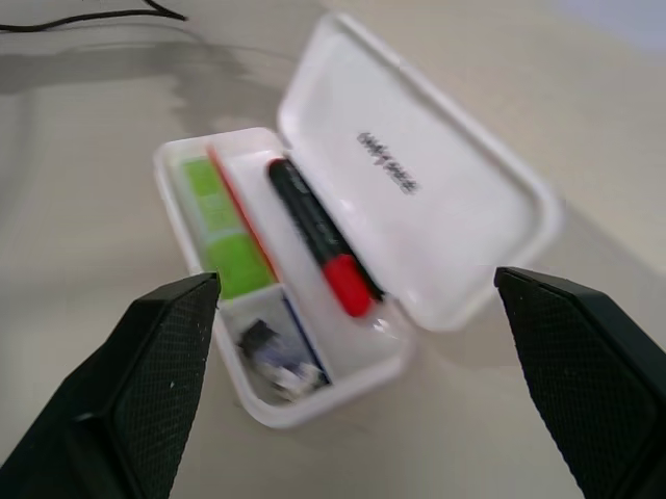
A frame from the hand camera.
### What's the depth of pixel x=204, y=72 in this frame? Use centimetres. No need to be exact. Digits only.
37

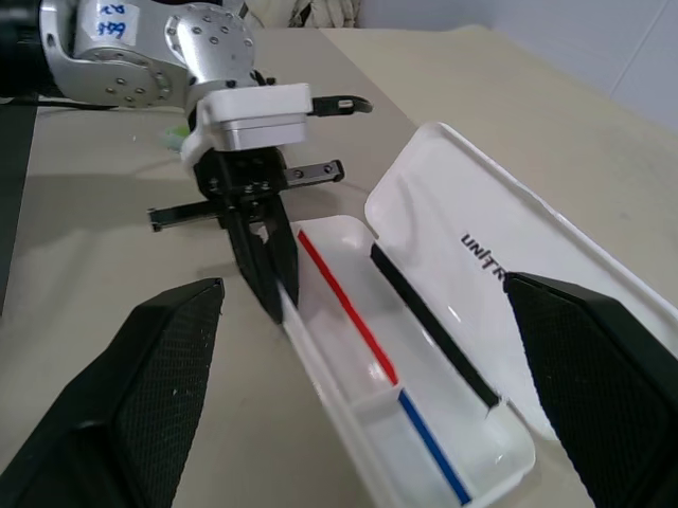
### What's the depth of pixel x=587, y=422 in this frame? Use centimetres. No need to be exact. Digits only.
7

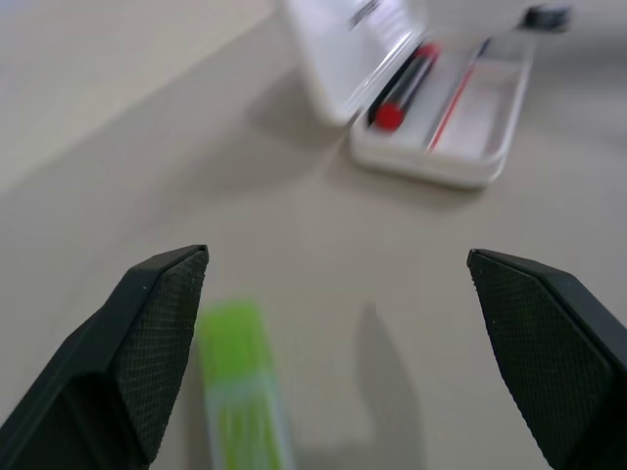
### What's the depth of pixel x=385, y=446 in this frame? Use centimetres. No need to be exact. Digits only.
13

